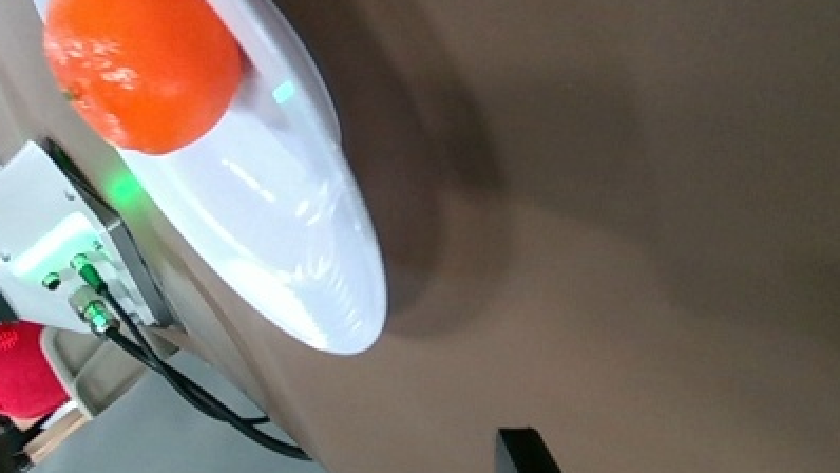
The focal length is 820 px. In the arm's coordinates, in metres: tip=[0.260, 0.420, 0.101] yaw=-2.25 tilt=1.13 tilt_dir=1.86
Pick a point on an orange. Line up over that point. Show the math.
Orange: at (142, 49)
Where the gripper would land: (578, 164)
Error right in the picture ~ -0.132 m
Error up in the picture ~ -0.035 m (measured parallel to the ground, though from here the point appears above the landing spot)
Picture right, in the arm's axes = (cos(yaw), sin(yaw)) = (cos(-2.25), sin(-2.25)) = (-0.628, -0.778)
Picture up, in the arm's axes = (-sin(yaw), cos(yaw)) = (0.778, -0.628)
Move = error right * picture right + error up * picture up = -0.132 * (-0.628, -0.778) + (-0.035) * (0.778, -0.628) = (0.056, 0.125) m
New position = tip + move = (0.260, 0.420) + (0.056, 0.125) = (0.316, 0.545) m
Length of the move = sqrt(0.056**2 + 0.125**2) = 0.137 m
Lined up to begin with (within 0.02 m)? 0.137 >= 0.02, so no
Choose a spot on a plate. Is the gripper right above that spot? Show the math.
Plate: at (311, 252)
Where the gripper would land: (578, 164)
Error right in the picture ~ -0.070 m
Error up in the picture ~ -0.113 m
Picture right, in the arm's axes = (cos(yaw), sin(yaw)) = (cos(-2.25), sin(-2.25)) = (-0.628, -0.778)
Picture up, in the arm's axes = (-sin(yaw), cos(yaw)) = (0.778, -0.628)
Move = error right * picture right + error up * picture up = -0.070 * (-0.628, -0.778) + (-0.113) * (0.778, -0.628) = (-0.044, 0.125) m
New position = tip + move = (0.260, 0.420) + (-0.044, 0.125) = (0.216, 0.545) m
Length of the move = sqrt((-0.044)**2 + 0.125**2) = 0.133 m
Lined up (within 0.02 m)? 0.133 >= 0.02, so no
